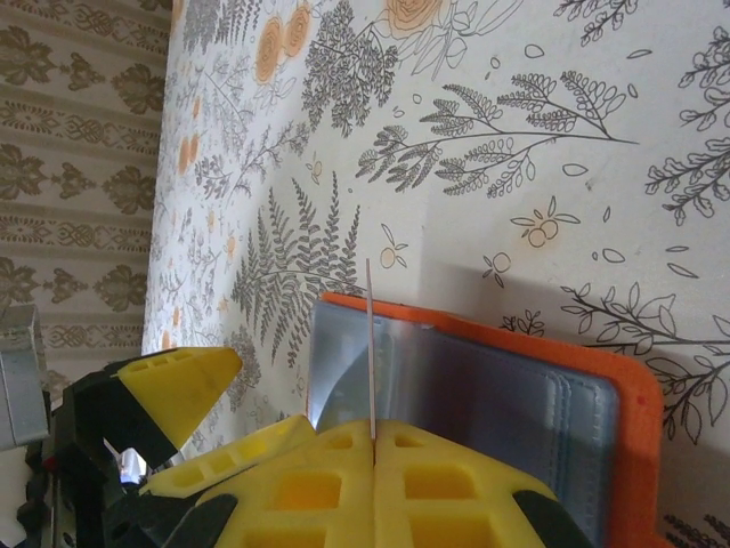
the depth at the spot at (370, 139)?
It's 18 centimeters away.

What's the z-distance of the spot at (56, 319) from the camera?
Roughly 60 centimeters from the viewpoint.

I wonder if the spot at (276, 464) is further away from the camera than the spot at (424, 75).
no

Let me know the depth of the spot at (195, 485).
The camera is 15 centimeters from the spot at (195, 485).

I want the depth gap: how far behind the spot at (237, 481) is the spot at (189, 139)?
The spot at (189, 139) is 37 centimeters farther back.

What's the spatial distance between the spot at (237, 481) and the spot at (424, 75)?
It comes to 14 centimeters.

